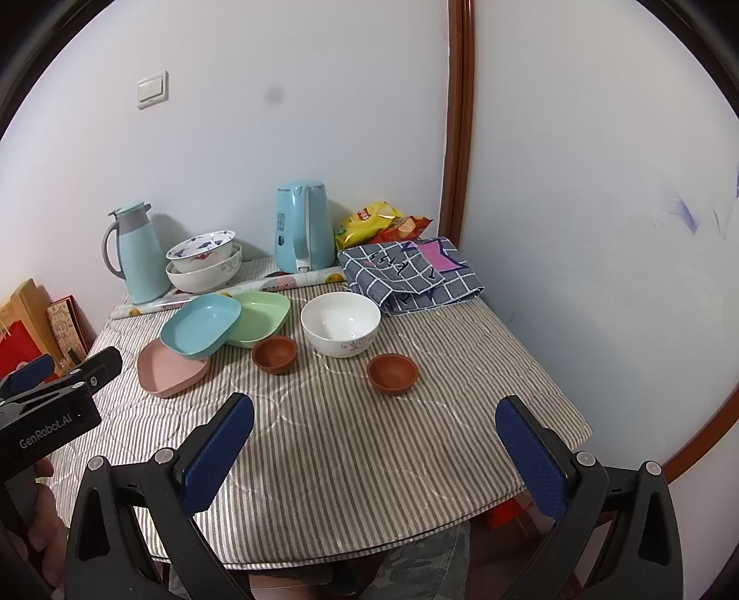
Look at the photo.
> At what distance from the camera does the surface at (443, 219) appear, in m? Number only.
0.818
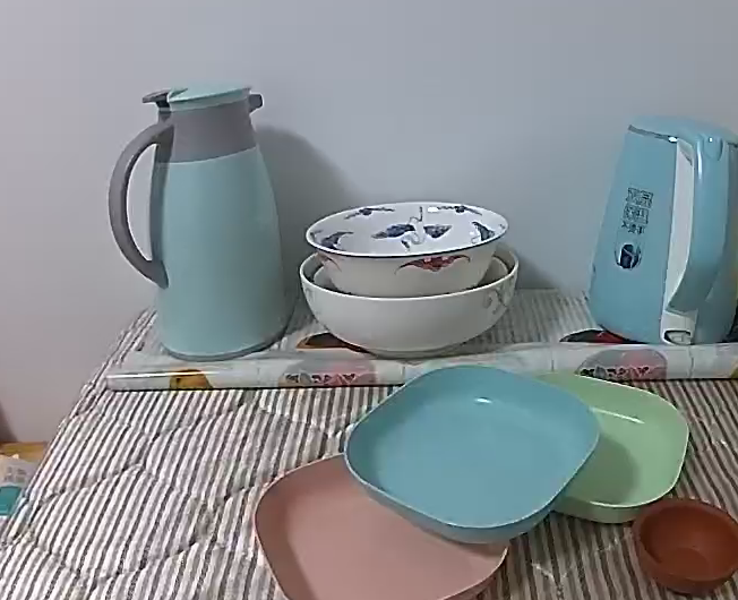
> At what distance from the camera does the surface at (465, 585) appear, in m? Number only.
0.370
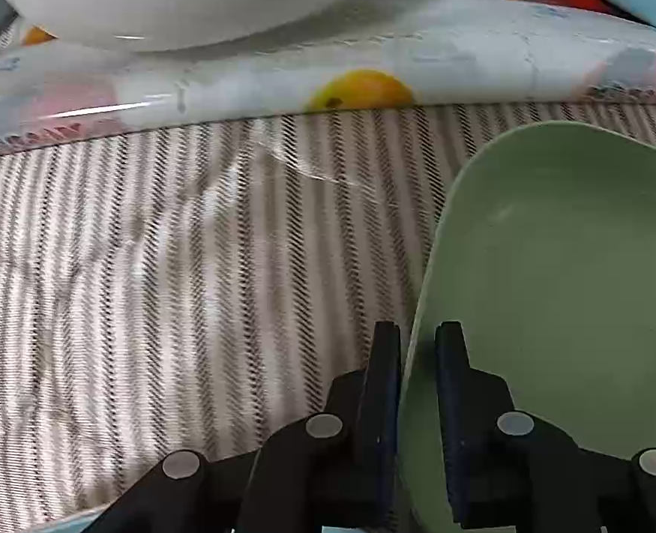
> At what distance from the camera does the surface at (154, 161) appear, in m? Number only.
0.152
